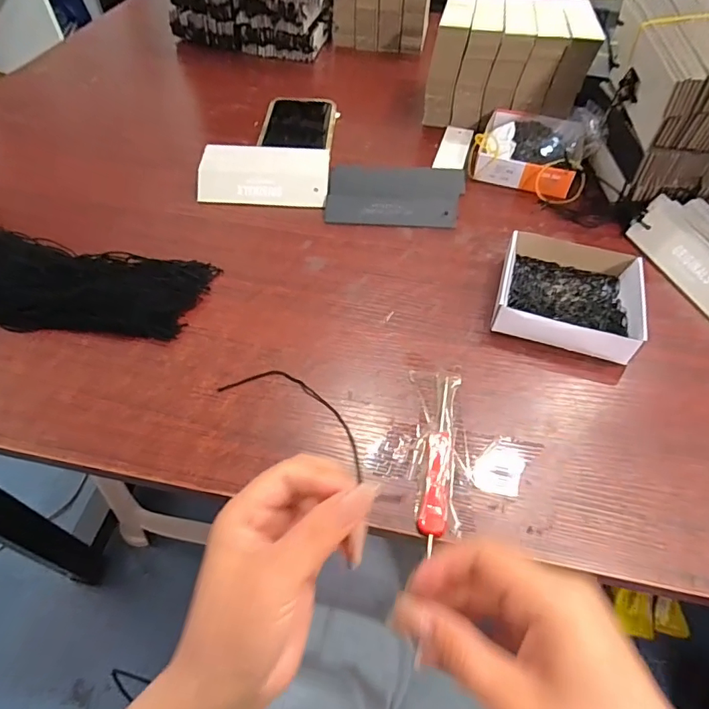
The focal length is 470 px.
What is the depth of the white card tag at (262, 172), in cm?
46.8
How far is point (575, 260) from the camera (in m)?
0.368
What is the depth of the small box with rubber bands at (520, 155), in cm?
50.5
